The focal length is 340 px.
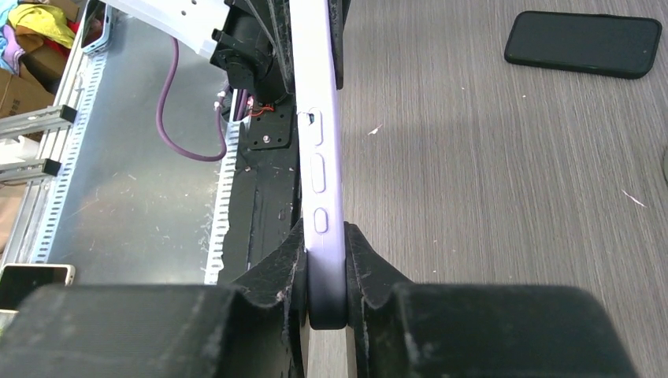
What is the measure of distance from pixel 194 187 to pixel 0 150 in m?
0.535

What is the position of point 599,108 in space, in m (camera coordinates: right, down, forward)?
(0.299, -0.093, 0.384)

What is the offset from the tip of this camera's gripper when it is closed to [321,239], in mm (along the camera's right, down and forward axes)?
(-1, -2, -49)

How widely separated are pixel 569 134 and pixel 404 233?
21.9 cm

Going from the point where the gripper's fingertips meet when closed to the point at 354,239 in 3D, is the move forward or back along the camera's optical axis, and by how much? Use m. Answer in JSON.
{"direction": "back", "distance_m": 0.032}

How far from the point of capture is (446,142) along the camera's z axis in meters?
0.428

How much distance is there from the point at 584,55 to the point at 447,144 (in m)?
0.186

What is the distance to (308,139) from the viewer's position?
0.336ft

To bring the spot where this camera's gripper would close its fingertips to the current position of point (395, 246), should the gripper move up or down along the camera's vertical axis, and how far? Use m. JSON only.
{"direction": "down", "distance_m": 0.050}

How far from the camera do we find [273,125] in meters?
0.509

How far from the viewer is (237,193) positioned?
1.644 ft

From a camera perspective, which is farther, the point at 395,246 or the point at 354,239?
the point at 395,246

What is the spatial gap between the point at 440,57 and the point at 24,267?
75.8cm

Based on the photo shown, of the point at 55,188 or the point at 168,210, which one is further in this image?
the point at 55,188

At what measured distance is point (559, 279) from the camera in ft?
1.136

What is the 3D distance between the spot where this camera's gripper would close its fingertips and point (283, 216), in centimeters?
32.7

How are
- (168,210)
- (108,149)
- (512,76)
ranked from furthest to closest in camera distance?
(108,149)
(168,210)
(512,76)

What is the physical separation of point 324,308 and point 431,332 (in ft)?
0.240

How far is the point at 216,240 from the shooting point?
0.490 meters

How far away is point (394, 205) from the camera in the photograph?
0.425 m

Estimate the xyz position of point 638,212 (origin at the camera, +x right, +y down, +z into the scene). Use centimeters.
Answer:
(30.7, 2.3, 34.2)

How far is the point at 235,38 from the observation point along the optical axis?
1.304 ft

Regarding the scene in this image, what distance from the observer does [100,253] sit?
0.552 meters

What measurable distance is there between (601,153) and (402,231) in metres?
0.233

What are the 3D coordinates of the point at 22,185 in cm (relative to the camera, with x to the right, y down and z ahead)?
(-63.5, -0.9, 68.3)

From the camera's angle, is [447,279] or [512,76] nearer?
[447,279]

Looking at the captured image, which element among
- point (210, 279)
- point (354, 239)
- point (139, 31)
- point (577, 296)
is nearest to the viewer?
point (577, 296)
